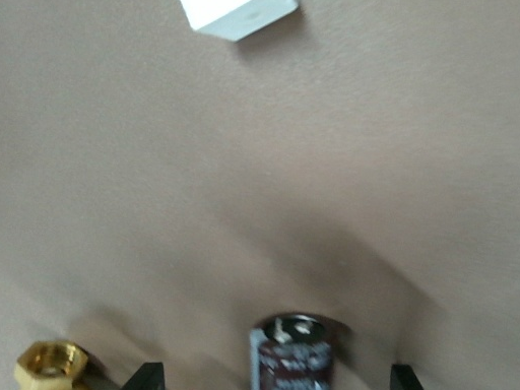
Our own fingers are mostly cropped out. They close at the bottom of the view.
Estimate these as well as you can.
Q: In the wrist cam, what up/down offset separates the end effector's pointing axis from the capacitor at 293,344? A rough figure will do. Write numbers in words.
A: thirty millimetres up
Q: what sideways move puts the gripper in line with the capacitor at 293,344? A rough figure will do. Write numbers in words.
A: seven millimetres right
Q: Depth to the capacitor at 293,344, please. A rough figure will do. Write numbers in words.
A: one hundred thirty millimetres
